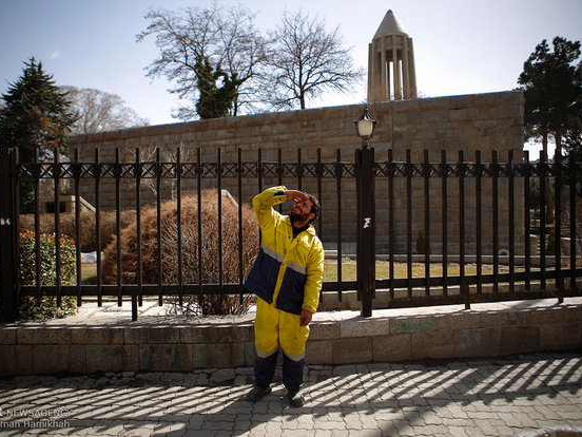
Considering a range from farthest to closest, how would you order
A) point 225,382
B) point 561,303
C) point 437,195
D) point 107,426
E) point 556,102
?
point 556,102, point 437,195, point 561,303, point 225,382, point 107,426

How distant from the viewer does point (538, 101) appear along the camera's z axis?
27717 mm

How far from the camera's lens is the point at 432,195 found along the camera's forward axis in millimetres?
12633

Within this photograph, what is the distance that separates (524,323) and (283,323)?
9.27 feet

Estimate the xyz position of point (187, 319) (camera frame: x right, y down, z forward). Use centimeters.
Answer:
(-109, 105, 411)

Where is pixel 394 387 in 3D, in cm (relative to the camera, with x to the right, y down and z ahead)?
(91, 149, 351)

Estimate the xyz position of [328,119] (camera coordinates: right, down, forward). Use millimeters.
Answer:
(1290, -3410, 13735)

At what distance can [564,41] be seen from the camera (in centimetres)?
2794

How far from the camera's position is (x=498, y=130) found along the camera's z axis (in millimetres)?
12276

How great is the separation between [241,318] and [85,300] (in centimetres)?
322

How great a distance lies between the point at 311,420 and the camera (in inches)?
116

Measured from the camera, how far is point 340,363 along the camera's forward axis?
3999 millimetres

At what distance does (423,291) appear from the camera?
6.60 metres

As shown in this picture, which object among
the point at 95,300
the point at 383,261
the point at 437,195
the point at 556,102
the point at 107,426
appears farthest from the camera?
the point at 556,102

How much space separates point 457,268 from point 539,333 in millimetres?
4830

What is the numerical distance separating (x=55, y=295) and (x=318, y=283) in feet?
8.82

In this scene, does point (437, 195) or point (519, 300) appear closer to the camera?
point (519, 300)

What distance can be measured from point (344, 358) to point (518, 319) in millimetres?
1969

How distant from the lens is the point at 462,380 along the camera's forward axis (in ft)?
12.0

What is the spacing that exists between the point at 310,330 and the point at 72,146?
1750 cm

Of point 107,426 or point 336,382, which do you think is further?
point 336,382

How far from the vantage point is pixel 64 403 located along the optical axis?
3213mm
